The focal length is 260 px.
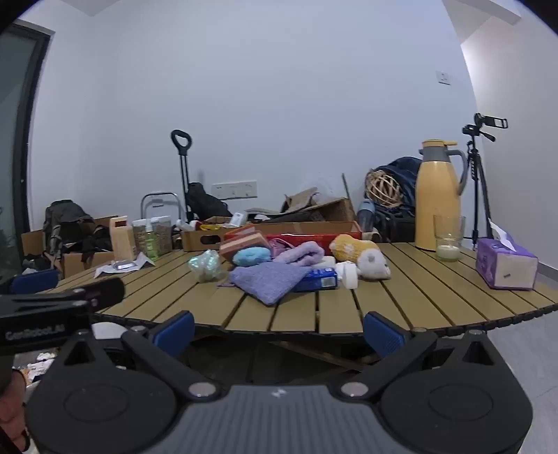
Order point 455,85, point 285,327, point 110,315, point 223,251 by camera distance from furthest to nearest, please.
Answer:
point 455,85 > point 223,251 > point 110,315 > point 285,327

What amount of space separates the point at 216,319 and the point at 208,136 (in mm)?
1295

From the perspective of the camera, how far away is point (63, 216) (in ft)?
4.132

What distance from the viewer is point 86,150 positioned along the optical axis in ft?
4.687

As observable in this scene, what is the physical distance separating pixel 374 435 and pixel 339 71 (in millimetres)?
1568

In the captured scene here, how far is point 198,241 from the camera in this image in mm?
824

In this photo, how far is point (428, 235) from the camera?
24.66 inches

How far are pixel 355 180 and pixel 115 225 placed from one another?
113.1cm

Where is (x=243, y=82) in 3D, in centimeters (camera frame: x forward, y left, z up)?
(124.3, 20.6, 96.9)

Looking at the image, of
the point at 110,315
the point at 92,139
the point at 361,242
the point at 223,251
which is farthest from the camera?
the point at 92,139

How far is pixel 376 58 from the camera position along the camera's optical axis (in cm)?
110.9

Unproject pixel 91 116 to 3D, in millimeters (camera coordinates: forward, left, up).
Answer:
(1373, 1434, 1033)

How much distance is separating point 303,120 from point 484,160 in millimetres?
1131

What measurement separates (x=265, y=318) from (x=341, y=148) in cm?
117.5

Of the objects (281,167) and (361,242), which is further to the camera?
(281,167)

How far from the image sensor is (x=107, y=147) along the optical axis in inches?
55.46

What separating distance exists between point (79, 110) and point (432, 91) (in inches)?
98.88

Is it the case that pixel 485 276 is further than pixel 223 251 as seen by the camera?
No

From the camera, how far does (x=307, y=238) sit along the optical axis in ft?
1.922

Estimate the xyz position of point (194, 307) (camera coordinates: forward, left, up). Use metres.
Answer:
(0.389, 0.135, -0.086)

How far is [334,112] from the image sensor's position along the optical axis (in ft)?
4.025

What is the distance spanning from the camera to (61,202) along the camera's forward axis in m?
1.321

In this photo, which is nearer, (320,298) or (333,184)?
(320,298)
